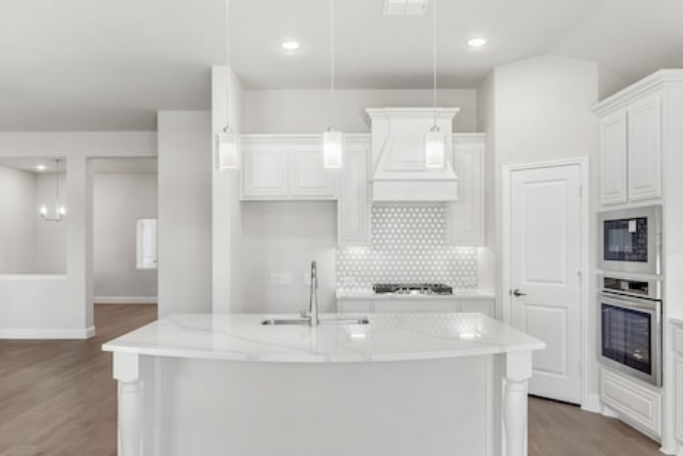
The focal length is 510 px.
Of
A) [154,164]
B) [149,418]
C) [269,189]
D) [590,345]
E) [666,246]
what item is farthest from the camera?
[154,164]

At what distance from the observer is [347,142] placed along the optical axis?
15.8 feet

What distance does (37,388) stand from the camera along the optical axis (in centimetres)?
462

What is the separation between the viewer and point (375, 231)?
5.06 metres

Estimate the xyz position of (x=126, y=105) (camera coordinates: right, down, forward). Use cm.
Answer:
(-239, -136, 562)

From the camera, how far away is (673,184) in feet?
10.7

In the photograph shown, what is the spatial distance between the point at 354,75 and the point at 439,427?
128 inches

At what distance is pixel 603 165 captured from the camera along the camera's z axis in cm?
392

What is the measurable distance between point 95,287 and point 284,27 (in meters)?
9.33

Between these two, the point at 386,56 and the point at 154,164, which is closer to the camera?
the point at 386,56

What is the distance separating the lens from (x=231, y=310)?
14.5 feet

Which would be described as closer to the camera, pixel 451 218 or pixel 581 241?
pixel 581 241

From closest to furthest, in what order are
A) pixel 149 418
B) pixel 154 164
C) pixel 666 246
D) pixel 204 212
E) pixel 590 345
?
pixel 149 418, pixel 666 246, pixel 590 345, pixel 204 212, pixel 154 164

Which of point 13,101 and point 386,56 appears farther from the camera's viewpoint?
point 13,101

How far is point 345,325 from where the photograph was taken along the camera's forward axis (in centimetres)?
281

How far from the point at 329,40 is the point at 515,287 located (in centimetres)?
258

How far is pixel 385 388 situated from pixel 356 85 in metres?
3.29

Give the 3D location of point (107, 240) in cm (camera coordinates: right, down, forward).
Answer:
(-515, 28, 1111)

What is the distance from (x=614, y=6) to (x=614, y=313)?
2.13 metres

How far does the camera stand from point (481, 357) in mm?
2644

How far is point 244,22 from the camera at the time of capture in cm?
359

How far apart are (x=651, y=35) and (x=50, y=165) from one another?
33.8 ft

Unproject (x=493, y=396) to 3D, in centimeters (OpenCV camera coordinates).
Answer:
(79, 87, 264)
